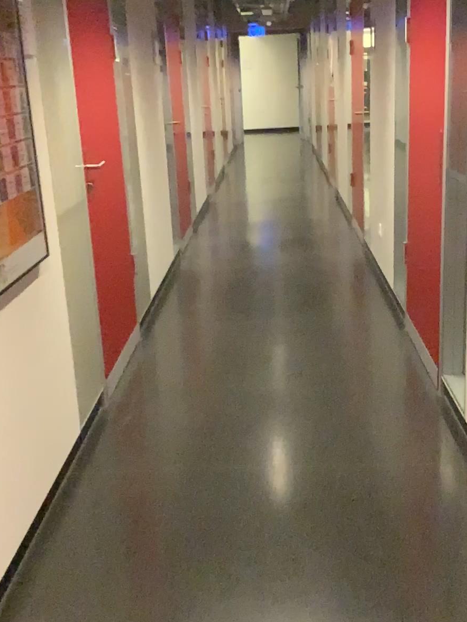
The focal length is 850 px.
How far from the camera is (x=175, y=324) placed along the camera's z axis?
484 centimetres

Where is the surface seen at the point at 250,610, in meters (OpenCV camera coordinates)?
(0.05, 0.81, 2.28)

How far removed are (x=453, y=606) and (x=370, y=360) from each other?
2.01 metres

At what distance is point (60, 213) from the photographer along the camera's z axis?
10.6ft

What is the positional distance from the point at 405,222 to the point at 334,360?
76 centimetres

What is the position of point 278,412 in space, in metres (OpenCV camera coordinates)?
(0.19, 0.43, 3.59)

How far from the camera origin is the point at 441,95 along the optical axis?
11.7 ft

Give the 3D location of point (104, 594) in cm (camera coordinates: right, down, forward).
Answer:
(-36, 80, 238)

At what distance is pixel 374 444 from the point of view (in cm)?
326

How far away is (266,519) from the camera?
2.75 metres

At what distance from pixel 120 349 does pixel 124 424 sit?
86 centimetres

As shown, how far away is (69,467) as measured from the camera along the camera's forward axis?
318 cm

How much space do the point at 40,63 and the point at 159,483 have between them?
160cm

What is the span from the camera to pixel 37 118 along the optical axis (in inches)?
117

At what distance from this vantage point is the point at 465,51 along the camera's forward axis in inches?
133

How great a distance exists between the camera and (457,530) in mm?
2606
